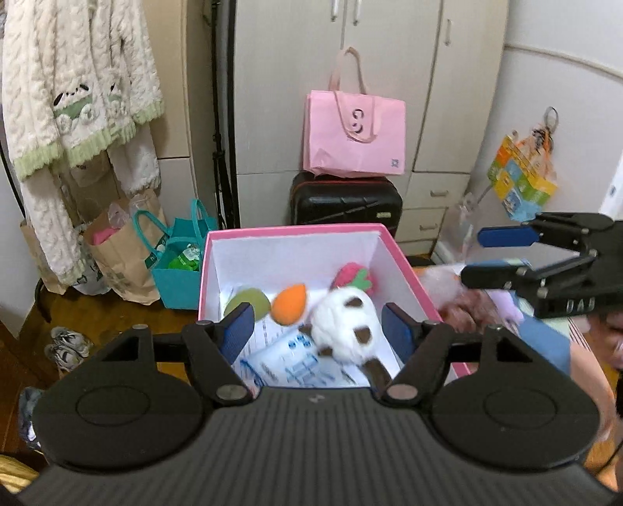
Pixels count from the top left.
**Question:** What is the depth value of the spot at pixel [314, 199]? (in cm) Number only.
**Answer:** 87.7

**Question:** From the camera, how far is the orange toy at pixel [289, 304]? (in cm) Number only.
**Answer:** 33.1

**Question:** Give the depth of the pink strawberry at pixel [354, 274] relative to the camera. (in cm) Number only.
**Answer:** 35.1

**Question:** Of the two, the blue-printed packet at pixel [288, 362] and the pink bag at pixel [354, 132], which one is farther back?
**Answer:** pink bag

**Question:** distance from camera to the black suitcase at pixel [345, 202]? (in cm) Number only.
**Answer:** 88.5

